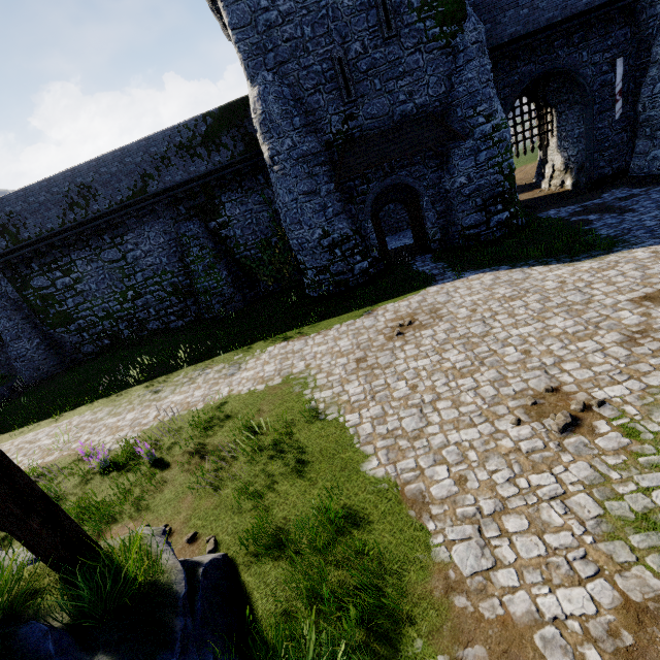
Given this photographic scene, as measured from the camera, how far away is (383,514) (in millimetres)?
5516

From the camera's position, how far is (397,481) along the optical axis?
19.6 feet

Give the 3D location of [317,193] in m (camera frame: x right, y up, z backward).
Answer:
(-0.62, 6.62, -15.98)

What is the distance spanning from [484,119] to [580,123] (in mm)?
9160

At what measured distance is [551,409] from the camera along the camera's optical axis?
6.21 metres

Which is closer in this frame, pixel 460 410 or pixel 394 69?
pixel 460 410

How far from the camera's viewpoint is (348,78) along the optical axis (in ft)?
48.1

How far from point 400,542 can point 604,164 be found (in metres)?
25.2

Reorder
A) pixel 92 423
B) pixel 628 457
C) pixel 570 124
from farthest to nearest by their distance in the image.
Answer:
1. pixel 570 124
2. pixel 92 423
3. pixel 628 457

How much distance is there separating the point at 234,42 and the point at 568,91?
1870cm

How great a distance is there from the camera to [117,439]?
10.8 metres

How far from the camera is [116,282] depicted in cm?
2095

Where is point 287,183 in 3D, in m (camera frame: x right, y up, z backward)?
(-2.04, 7.00, -15.72)

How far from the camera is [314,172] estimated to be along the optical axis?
15703 mm

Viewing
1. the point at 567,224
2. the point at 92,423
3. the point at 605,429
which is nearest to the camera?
the point at 605,429

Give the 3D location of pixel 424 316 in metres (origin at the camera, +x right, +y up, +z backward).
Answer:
(3.20, 0.47, -11.19)

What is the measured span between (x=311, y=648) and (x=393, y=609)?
43.3 inches

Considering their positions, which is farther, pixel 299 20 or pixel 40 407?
pixel 40 407

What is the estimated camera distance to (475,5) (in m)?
16.1

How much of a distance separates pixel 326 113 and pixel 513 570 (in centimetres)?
1729

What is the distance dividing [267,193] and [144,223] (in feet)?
24.7

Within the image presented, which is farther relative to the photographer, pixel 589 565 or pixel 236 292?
pixel 236 292

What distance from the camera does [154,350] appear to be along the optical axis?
18.6m
